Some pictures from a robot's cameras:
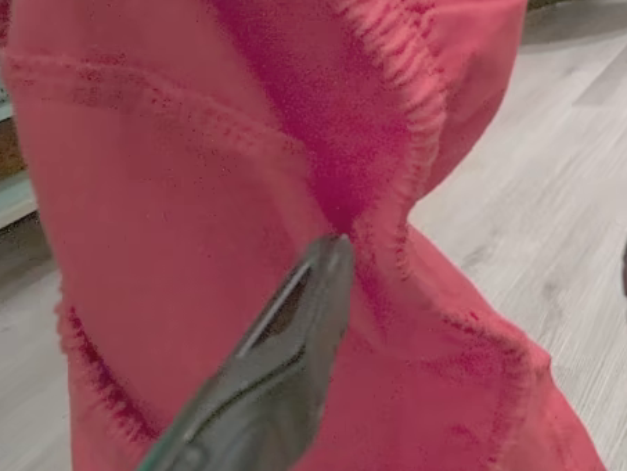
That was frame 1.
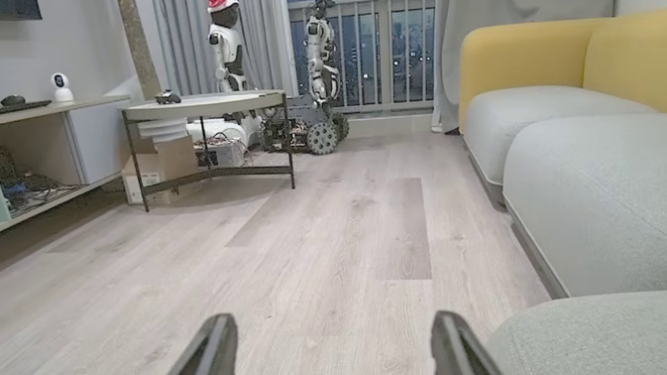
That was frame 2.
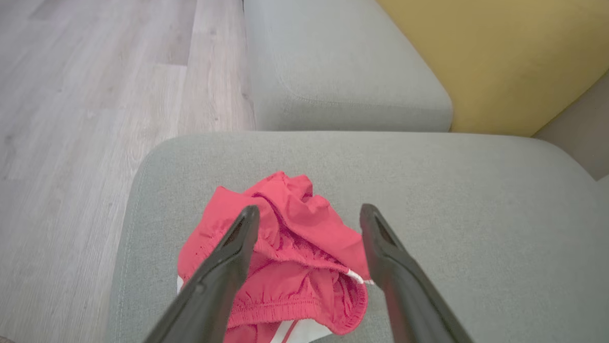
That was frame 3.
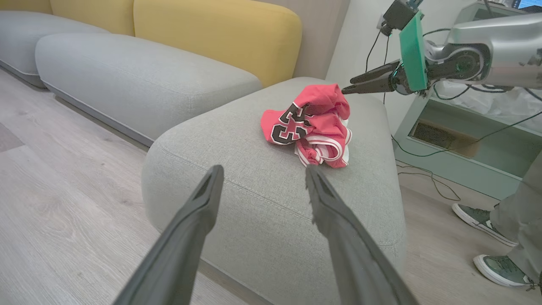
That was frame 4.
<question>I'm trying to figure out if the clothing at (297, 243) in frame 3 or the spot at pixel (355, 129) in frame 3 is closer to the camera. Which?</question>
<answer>clothing at (297, 243) in frame 3</answer>
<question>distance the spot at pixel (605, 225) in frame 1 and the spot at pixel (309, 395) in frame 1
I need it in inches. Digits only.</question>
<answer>44.1</answer>
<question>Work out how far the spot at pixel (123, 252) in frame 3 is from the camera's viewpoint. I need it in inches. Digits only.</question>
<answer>13.5</answer>
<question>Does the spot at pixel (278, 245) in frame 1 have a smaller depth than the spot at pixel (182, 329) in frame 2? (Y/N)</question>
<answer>Y</answer>
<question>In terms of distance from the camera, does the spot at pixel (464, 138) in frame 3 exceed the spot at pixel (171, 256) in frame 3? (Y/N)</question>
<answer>Y</answer>
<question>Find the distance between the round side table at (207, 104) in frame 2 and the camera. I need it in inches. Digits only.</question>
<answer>87.6</answer>
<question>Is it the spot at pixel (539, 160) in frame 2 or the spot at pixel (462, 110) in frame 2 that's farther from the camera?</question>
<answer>spot at pixel (462, 110) in frame 2</answer>
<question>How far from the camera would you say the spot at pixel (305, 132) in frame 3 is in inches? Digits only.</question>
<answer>21.6</answer>
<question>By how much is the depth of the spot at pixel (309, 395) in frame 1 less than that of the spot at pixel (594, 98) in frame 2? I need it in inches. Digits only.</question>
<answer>73.3</answer>
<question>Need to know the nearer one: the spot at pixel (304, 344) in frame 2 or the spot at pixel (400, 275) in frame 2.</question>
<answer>spot at pixel (304, 344) in frame 2</answer>
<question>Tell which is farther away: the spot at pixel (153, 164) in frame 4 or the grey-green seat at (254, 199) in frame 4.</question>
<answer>spot at pixel (153, 164) in frame 4</answer>
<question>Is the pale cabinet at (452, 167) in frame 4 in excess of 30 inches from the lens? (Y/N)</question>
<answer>Y</answer>
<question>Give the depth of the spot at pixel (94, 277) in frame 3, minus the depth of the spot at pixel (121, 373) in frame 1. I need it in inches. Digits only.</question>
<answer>16.1</answer>
